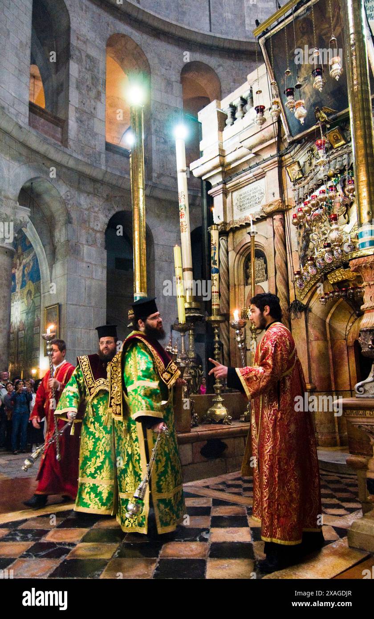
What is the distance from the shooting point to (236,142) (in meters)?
8.95

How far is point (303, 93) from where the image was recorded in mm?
7273

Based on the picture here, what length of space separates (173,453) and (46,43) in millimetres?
13042

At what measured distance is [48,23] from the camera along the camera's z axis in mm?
12406

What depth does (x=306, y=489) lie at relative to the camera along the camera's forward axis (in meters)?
2.89

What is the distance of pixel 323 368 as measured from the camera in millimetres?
7117

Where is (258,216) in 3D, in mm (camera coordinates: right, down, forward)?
(1336, -1733, 8336)

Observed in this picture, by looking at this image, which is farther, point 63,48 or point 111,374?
point 63,48

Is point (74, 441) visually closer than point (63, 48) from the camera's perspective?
Yes

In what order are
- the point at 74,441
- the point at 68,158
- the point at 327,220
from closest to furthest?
the point at 74,441
the point at 327,220
the point at 68,158

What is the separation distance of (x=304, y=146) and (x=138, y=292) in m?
4.69

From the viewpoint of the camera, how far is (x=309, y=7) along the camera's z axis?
272 inches

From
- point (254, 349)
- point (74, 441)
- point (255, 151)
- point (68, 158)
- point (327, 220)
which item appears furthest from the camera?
point (68, 158)

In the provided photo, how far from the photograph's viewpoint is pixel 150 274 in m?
13.2

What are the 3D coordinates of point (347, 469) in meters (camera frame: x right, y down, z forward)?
(2.01, 2.01, 5.62)

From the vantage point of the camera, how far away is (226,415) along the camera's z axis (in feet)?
19.1

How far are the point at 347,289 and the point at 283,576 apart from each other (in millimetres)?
4765

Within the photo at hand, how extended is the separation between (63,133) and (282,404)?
10.7 meters

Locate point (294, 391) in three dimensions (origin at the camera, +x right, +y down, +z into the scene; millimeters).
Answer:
(695, 533, 2912)

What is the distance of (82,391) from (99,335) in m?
0.57

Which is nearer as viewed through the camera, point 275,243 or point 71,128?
point 275,243

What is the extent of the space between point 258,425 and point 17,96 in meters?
10.0

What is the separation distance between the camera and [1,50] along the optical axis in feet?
32.1
